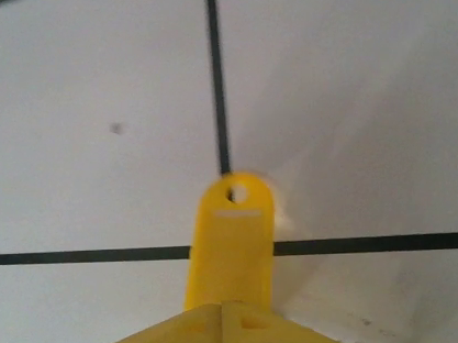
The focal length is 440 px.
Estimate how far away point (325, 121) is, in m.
0.119
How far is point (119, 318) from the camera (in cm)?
13.9
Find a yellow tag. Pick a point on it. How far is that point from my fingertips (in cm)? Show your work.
Where the fingertips would meet: at (222, 326), depth ≈ 9.3 cm
Yellow tag: at (231, 255), depth ≈ 11.9 cm
Forward = object depth - fingertip depth = 11.9 - 9.3 = 2.6 cm
Right of the fingertips ≈ 0.3 cm
Down from the fingertips ≈ -1.0 cm
Total distance = √(forward² + right² + down²) = √(2.6² + 0.3² + (-1.0)²) = 2.8 cm
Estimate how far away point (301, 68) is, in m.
0.122
